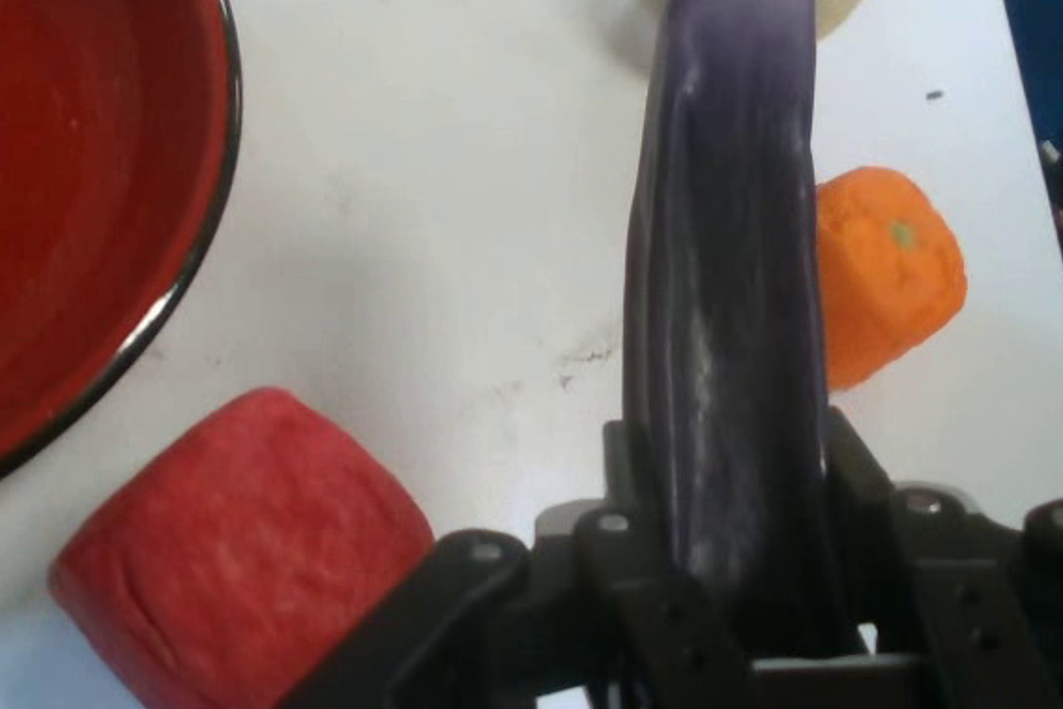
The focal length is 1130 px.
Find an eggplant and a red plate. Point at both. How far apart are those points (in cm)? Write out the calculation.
Eggplant: at (725, 382), depth ≈ 16.6 cm
Red plate: at (79, 57), depth ≈ 30.5 cm
Difference across the image ≈ 16.6 cm
Depth difference = 30.5 - 16.6 = 13.9 cm
Distance = √(difference across the image² + depth difference²) = √(16.6² + 13.9²) = 21.7 cm
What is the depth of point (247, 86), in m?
0.327
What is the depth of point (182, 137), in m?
0.285
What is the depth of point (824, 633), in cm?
15.4
